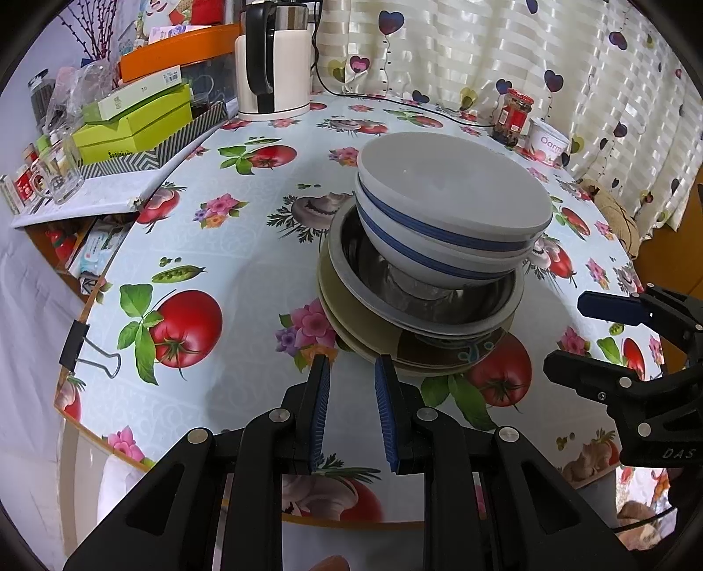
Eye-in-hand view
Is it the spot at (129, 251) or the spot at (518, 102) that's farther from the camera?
The spot at (518, 102)
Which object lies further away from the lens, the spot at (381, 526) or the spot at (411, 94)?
The spot at (411, 94)
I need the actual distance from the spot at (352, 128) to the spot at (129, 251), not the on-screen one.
14.6 inches
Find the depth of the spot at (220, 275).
8.1 inches
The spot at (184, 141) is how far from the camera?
13.2 inches
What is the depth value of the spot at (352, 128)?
15.2 inches
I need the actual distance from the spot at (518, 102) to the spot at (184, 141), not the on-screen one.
25.2 inches
